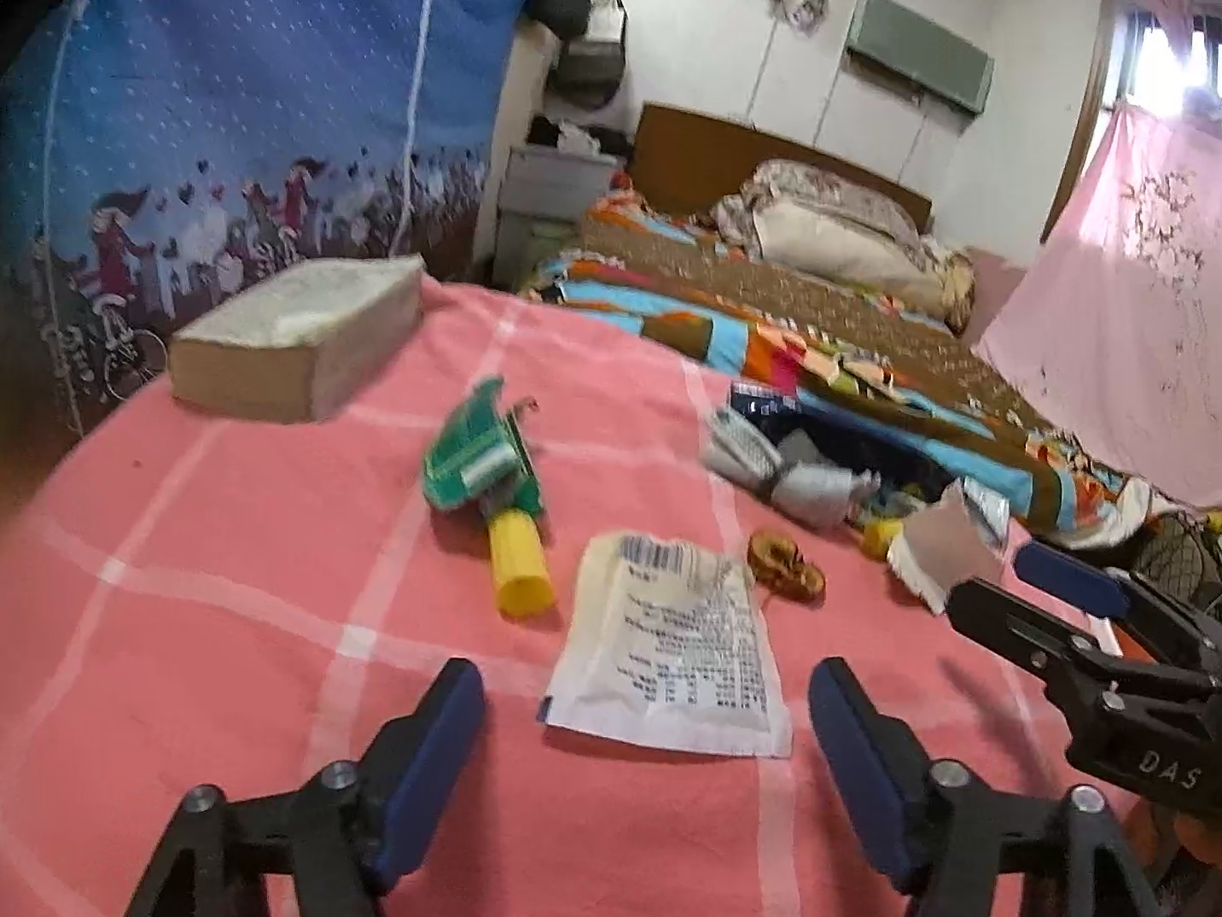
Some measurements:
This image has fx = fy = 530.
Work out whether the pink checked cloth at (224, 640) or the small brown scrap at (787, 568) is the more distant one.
the small brown scrap
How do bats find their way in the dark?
Many bats make high-pitched sounds and listen for the echoes.
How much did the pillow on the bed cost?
Can't tell from the photo.
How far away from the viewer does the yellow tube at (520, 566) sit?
0.136 m
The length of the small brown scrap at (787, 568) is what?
0.033 m
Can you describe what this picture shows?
Gripper jaws reach toward a white printed packet on a pink checked cloth, with other small items around it and a bed with pillows in the background.
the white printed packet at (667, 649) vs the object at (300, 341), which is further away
the object at (300, 341)
